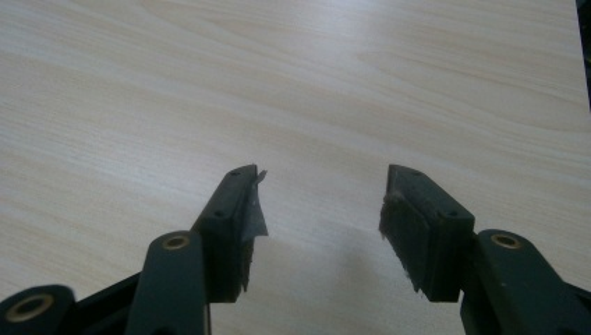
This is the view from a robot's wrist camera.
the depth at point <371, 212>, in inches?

5.9 inches, roughly.

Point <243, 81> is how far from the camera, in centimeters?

I'd say 17.7 centimeters.

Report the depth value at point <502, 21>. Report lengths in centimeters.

About 19.6 centimeters from the camera.

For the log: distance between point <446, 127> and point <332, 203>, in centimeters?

About 7.6 centimeters, straight-line.

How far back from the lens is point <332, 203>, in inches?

About 6.0 inches from the camera.

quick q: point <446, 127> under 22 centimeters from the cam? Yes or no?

Yes.

